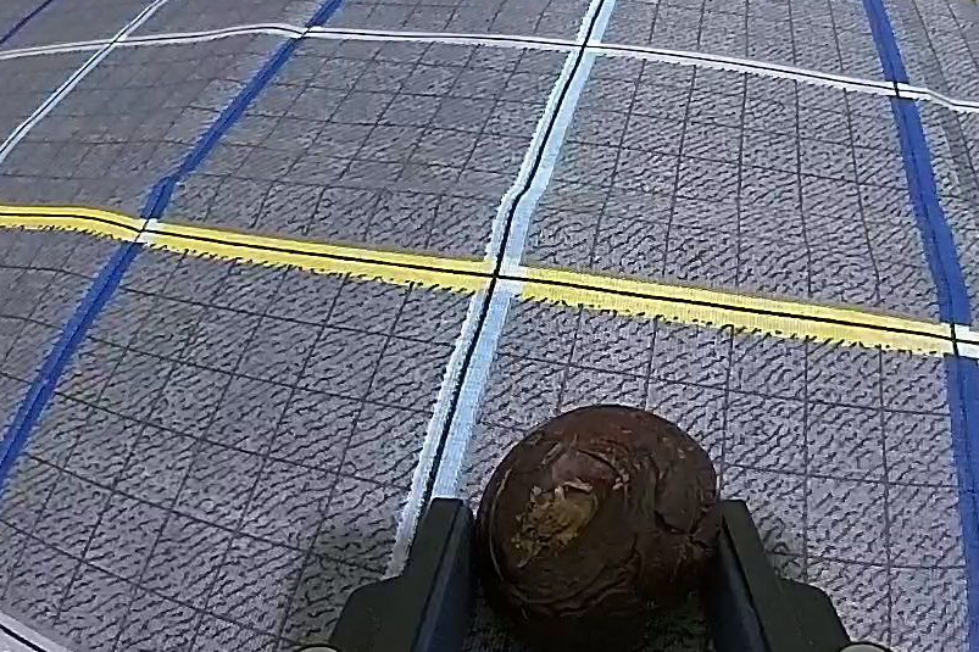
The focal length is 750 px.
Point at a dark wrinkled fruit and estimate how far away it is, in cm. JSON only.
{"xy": [599, 513], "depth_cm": 10.0}
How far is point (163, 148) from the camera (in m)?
0.204
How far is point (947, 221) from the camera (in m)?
0.179
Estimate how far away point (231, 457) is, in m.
0.137
